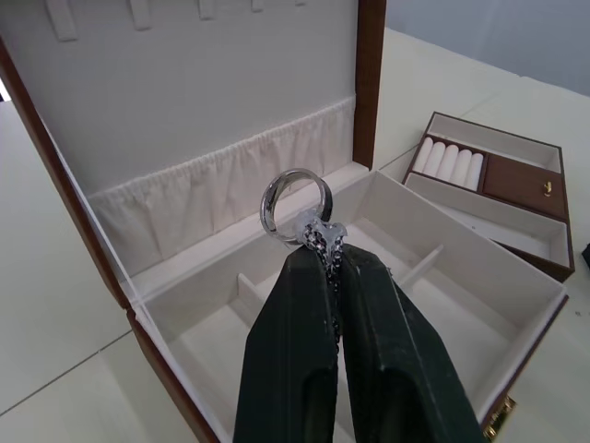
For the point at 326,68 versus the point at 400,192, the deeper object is the point at 400,192.
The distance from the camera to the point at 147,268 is 0.24 m.
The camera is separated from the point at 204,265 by 0.24 m.
